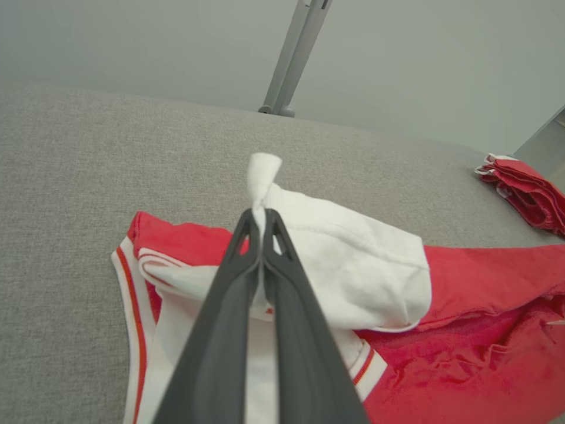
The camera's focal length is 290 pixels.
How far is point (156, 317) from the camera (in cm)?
16.6
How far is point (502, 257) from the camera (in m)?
0.264
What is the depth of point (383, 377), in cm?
17.7
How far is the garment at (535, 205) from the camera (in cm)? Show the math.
True span ≈ 6.0 cm
Edge pixels: (525, 219), (553, 184)
Span in the image = √((553 - 525)² + (219 - 184)²) = 45 px
Distance from the camera = focal length · true span / span in the image = 290 · 6.0 / 45 = 38.7 cm
